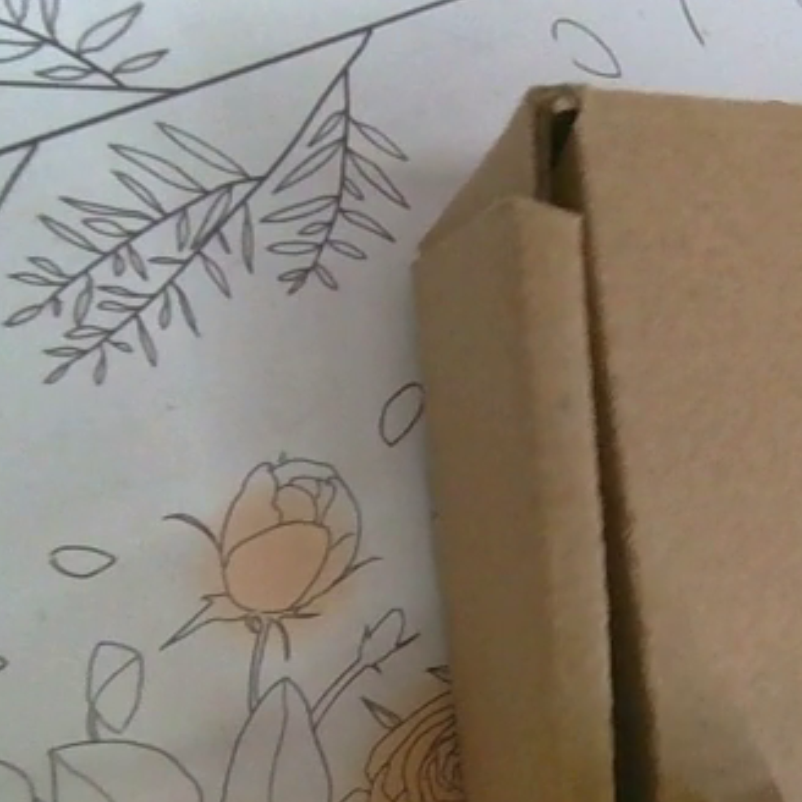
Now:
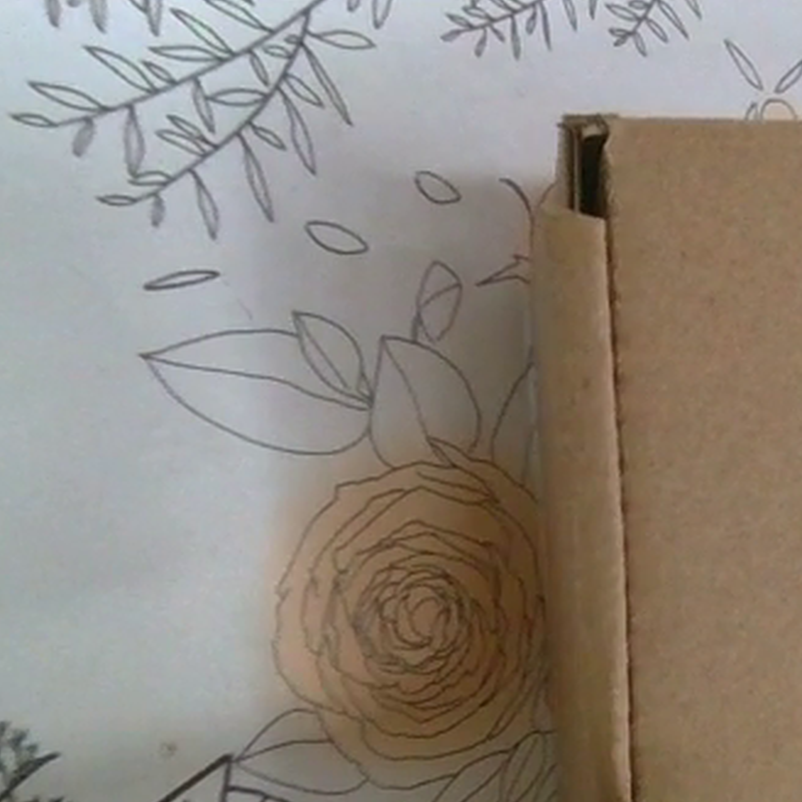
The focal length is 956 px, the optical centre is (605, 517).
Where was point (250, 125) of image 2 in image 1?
out of view
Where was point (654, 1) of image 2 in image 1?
[335, 214]
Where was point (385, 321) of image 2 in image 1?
[50, 733]
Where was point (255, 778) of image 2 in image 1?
out of view
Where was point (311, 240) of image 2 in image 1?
out of view
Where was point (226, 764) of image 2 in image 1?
out of view
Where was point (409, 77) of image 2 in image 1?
[12, 445]
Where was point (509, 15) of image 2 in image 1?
[132, 317]
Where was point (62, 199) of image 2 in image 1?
out of view
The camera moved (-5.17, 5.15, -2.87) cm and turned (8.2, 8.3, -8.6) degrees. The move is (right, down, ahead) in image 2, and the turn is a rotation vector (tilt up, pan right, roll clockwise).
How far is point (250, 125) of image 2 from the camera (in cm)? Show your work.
Match in image 1: out of view, so can't triangulate
Depth ≈ 10.9 cm
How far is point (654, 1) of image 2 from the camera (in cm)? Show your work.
Match in image 1: (335, 214)
Lens distortion: small
Corrected for the turn = (335, 214) rotated by (-8.2, -8.3, 8.6) degrees = (232, 301)
Parallax in x = 232 − 654 = -422 px
Pixels from centre = 232 − 605 = -373 px
Depth = (focal length × move right − pixels from centre × move ahead) / parallax = (956 × (-5.17) − (-373) × (-2.87)) / (-422) = (-4942.52 − 1070.51) / (-422) = -6013.03 / (-422) = 14.2 cm
